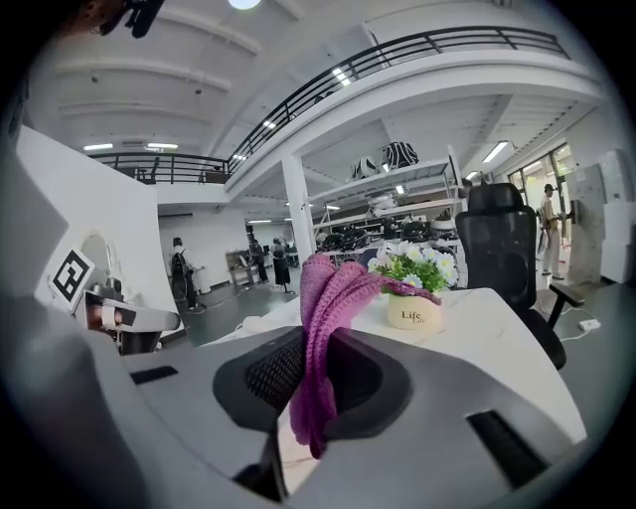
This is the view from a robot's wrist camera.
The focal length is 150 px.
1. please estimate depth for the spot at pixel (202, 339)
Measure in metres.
1.548 m
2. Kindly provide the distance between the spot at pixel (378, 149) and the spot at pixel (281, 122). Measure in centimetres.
197.1 cm
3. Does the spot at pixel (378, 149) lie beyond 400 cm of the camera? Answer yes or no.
no
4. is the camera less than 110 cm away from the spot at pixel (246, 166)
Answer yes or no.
no
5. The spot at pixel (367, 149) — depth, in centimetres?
257.3 cm
